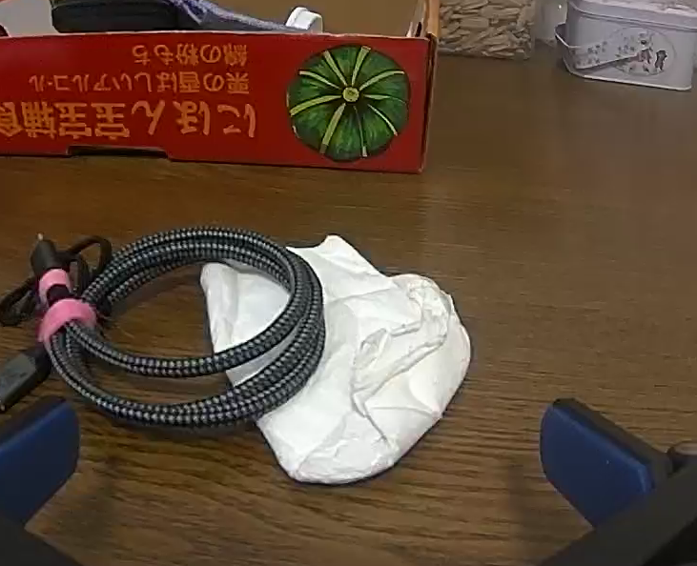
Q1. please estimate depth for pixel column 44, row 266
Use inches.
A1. 9.0 inches

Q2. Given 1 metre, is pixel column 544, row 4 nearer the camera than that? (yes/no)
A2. yes

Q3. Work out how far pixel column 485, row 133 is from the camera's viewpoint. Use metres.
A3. 0.402 metres

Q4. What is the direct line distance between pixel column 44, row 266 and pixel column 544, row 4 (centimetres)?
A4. 48.0 centimetres

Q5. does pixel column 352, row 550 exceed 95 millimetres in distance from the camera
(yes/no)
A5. yes

